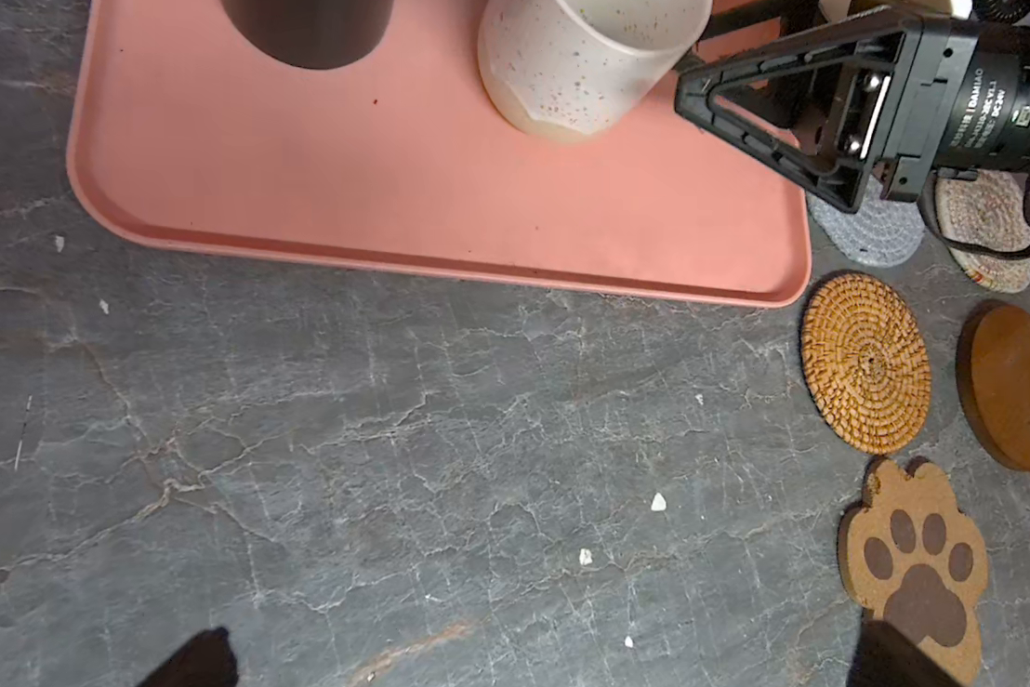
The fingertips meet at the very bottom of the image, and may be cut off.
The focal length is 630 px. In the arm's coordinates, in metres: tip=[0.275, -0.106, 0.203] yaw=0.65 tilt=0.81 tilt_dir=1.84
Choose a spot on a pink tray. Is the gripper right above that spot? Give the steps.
Pink tray: pixel (429, 185)
Going straight down, the gripper lands at: (366, 555)
Error right in the image ≈ 0.019 m
Error up in the image ≈ 0.162 m
Image right, in the arm's axes = (cos(yaw), sin(yaw)) = (cos(0.65), sin(0.65)) = (0.796, 0.605)
Image up, in the arm's axes = (-sin(yaw), cos(yaw)) = (-0.605, 0.796)
Move = error right · image right + error up · image up = 0.019 · (0.796, 0.605) + 0.162 · (-0.605, 0.796) = (-0.083, 0.140) m
Target = tip + move = (0.275, -0.106) + (-0.083, 0.140) = (0.192, 0.034) m
Length of the move = √((-0.083)² + 0.140²) = 0.163 m
Lined up (within 0.02 m)? 0.163 ≥ 0.02, so no
